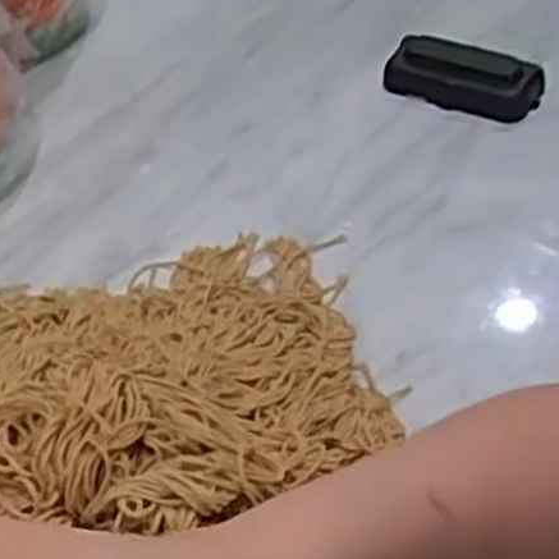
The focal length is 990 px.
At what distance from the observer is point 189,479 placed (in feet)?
1.305

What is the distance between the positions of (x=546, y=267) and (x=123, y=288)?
253mm

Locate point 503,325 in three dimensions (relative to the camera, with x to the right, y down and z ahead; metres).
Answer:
(0.126, 0.026, 0.560)

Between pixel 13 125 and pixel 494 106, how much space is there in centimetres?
32.0

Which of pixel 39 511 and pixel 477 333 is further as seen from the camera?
pixel 477 333

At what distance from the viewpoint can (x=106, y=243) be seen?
0.637 metres

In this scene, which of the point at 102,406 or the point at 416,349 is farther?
the point at 416,349

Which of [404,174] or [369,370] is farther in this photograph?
[404,174]

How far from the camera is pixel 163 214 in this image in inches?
25.39

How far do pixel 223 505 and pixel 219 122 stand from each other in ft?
1.215

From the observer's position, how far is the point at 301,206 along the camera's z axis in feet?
2.119

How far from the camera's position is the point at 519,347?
0.553m

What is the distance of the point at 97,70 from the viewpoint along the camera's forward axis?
2.501 feet

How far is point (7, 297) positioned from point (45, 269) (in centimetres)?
3.4

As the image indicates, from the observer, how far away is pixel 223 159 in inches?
26.69

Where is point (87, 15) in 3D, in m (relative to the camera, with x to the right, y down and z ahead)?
(-0.151, -0.207, 0.796)

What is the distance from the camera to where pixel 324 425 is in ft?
1.589

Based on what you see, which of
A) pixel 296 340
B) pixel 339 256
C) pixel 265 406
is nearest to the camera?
pixel 265 406

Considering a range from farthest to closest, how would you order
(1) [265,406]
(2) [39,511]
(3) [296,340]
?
(3) [296,340], (1) [265,406], (2) [39,511]

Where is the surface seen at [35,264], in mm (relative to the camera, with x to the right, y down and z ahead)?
(-153, -9, 621)

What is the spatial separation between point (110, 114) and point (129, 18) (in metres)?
0.133

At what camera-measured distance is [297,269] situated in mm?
600

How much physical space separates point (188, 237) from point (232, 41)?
19.8 centimetres
